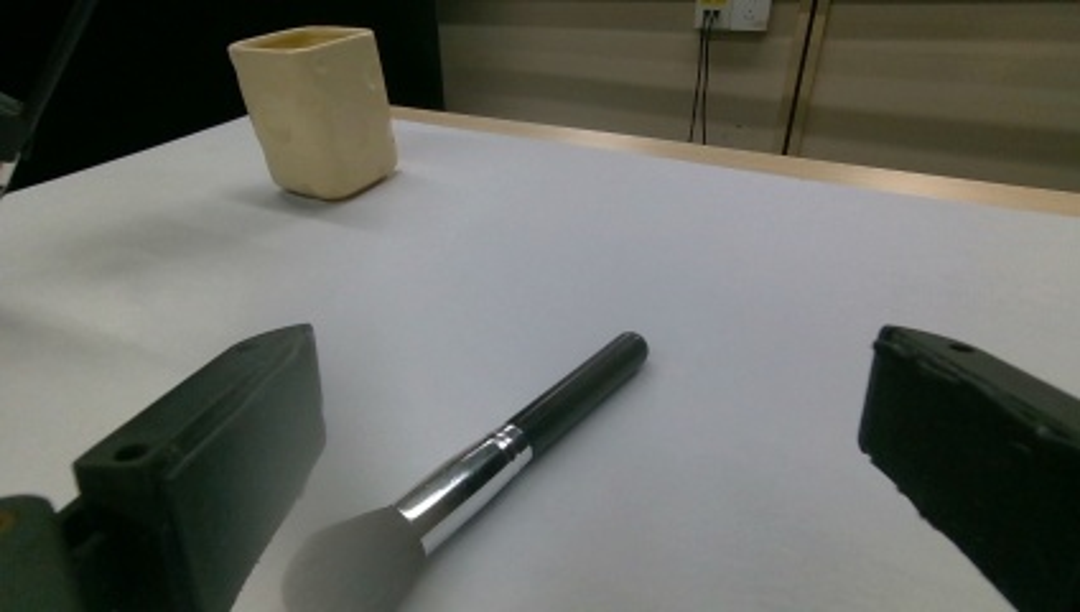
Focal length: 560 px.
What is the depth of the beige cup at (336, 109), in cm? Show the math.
Physical size ~ 9.4 cm
Edge pixels: (257, 125), (387, 99)
Apparent size = sqrt((387 - 257)**2 + (125 - 99)**2) = 133 px
Depth = focal length * physical size / apparent size = 560 * 9.4 / 133 = 39.6 cm
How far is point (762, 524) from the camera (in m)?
0.18
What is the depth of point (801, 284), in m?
0.29
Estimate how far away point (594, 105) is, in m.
1.57
